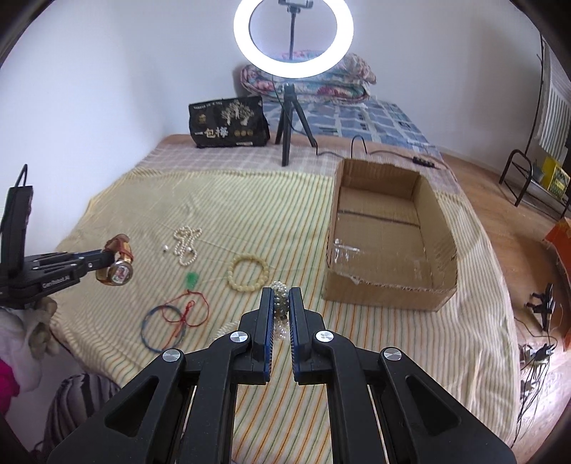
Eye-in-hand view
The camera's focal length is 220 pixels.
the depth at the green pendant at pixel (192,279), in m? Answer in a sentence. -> The range from the camera to the green pendant at pixel (192,279) is 0.289 m.
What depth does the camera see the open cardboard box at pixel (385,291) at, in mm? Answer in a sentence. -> The distance between the lens and the open cardboard box at pixel (385,291) is 205 mm.
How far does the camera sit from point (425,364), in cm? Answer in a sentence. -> Point (425,364) is at a depth of 18.5 cm.
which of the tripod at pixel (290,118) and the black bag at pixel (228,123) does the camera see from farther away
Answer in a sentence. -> Of the tripod at pixel (290,118) and the black bag at pixel (228,123), the one with the larger depth is the black bag.
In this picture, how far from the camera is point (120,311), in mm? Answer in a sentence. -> The depth of point (120,311) is 250 mm.
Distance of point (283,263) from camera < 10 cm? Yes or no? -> No
